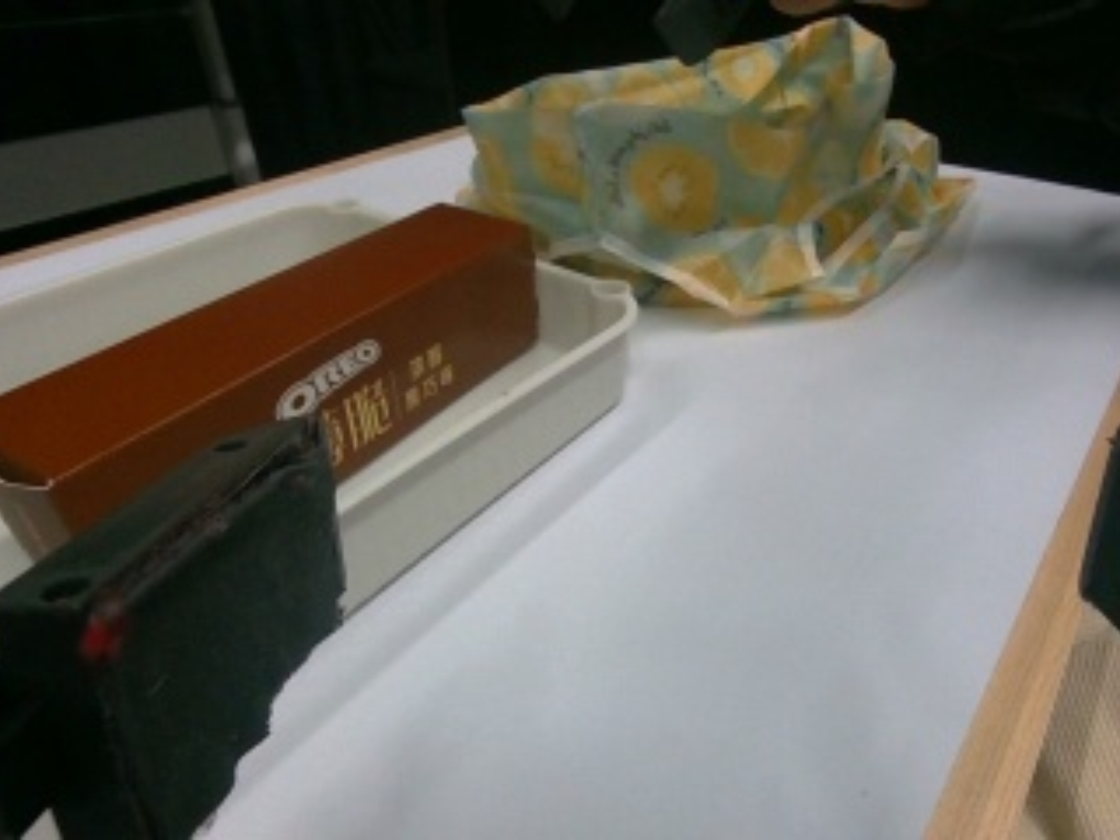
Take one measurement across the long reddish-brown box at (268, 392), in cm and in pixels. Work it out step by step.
True size ≈ 18.7 cm
Endpoints: (2, 509), (534, 276)
Size in the image = √((534 − 2)² + (509 − 276)²) = 581 px
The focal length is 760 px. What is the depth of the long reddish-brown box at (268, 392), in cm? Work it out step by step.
Distance = focal length × true size / size in the image = 760 × 18.7 / 581 = 24.5 cm
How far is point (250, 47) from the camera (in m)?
1.427
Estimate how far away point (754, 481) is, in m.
0.268
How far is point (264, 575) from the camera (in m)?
0.075
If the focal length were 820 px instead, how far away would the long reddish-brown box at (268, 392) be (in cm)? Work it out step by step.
Distance = focal length × true size / size in the image = 820 × 18.7 / 581 = 26.4 cm
